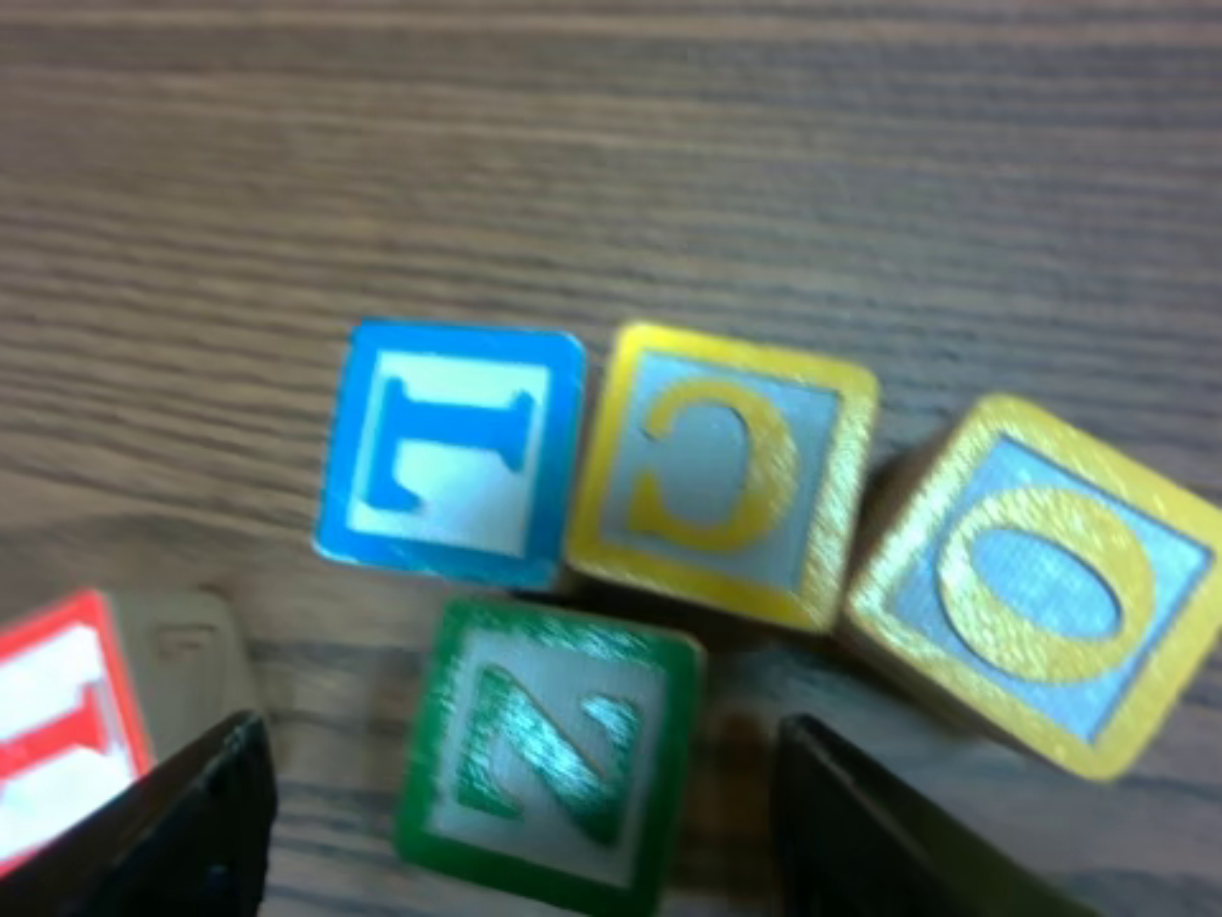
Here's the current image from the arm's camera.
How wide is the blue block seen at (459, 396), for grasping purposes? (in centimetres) 3.0 cm
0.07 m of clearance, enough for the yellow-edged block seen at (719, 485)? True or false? true
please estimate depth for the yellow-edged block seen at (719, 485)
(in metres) 0.091 m
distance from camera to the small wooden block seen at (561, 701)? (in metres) 0.090 m
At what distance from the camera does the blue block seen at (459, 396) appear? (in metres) 0.099 m
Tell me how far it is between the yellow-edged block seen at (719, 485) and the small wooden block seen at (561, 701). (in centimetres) 2.9 cm
